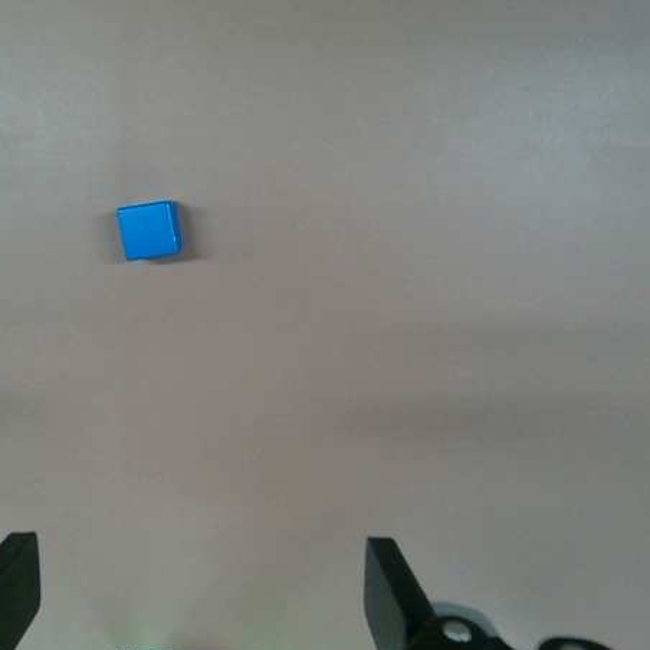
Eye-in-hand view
1. Is the small solid blue cube at (150, 226) narrower than a width of 7 centimeters? (Y/N)
Y
2. Keeping the camera still, which direction would the small solid blue cube at (150, 226) have to move to be centred left-to-right in the image? Answer left or right.
Right
